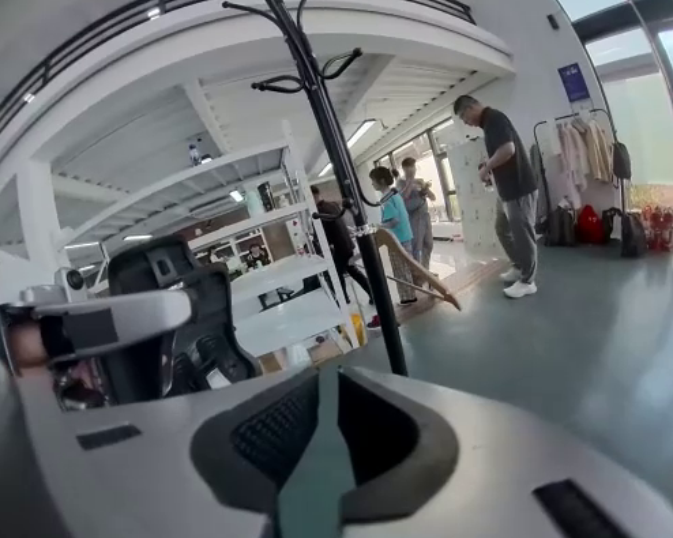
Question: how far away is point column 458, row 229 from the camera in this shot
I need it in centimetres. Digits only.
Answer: 389.0

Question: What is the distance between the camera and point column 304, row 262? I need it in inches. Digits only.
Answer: 64.6

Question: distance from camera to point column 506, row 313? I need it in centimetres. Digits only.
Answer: 133.4

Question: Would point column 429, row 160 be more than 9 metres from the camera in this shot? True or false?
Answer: False

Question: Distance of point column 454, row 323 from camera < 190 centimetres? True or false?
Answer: True

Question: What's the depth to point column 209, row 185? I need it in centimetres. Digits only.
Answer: 145.8

